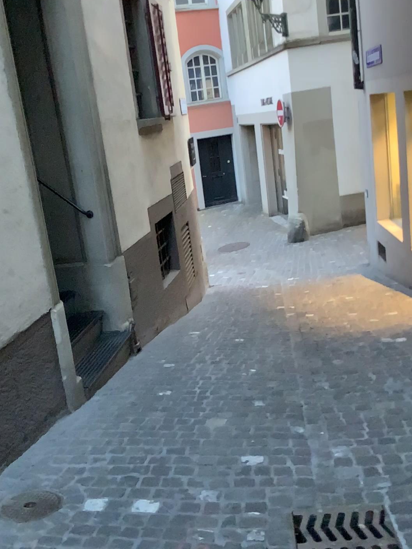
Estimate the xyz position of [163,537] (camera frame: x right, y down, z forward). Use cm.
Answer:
(-16, 101, 242)

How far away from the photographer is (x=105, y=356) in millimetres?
4693

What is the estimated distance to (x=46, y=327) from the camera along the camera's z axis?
365 centimetres

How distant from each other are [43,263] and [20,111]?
2.97 feet

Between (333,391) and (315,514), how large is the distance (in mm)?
1498

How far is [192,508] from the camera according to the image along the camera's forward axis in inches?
103

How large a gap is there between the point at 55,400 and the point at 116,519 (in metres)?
1.34

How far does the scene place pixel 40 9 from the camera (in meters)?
4.44

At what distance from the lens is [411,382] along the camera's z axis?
12.9ft

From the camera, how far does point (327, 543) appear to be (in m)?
2.32

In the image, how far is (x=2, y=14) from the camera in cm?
341

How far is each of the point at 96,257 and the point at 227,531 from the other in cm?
289

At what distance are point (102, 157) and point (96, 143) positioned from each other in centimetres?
13

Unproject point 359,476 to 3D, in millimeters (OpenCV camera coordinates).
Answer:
(675, 890, 2803)

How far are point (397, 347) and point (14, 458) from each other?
284 centimetres

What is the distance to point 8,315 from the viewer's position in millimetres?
3193

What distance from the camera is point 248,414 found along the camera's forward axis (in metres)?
3.68

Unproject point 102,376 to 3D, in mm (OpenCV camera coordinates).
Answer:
(-747, 736, 4459)
